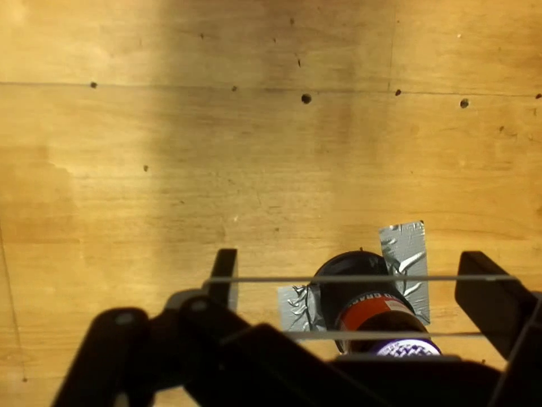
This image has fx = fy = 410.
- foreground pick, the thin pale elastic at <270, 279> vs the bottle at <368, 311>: bottle
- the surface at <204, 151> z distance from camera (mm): 401
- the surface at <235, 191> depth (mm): 413
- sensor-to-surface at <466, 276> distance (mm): 154
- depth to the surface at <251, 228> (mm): 424
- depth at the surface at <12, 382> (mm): 443
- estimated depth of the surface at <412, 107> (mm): 409
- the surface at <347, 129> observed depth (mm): 408
